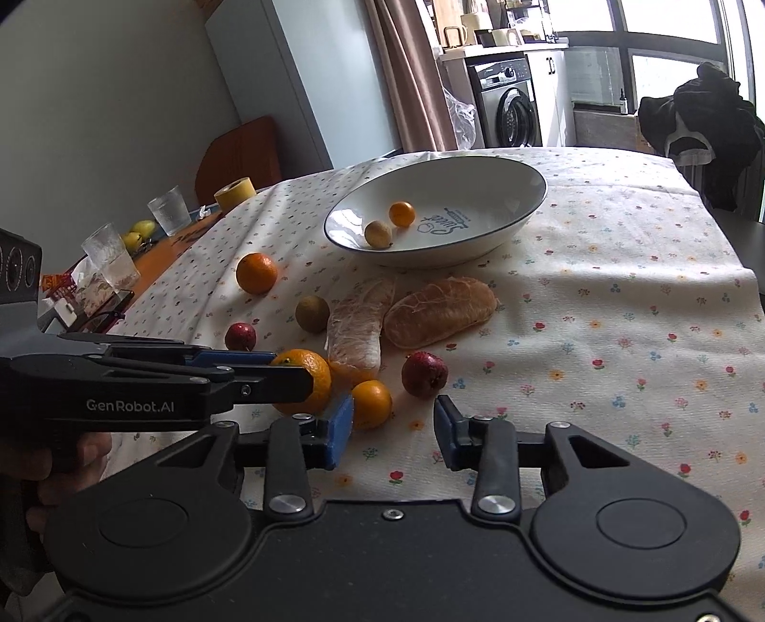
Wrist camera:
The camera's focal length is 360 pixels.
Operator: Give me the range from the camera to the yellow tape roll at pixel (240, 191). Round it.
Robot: About 24 in from the camera.
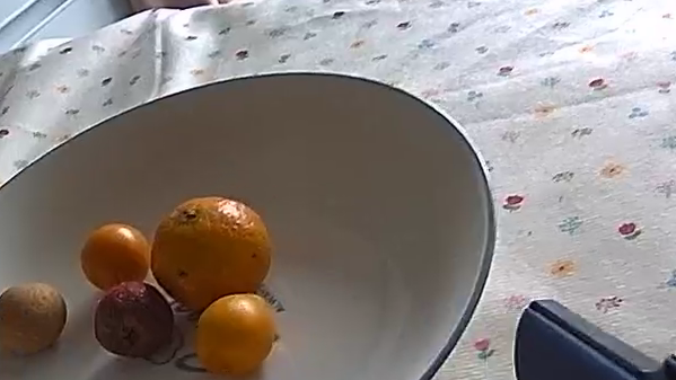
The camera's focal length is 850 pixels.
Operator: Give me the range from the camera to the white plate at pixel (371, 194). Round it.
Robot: About 11 in from the camera.
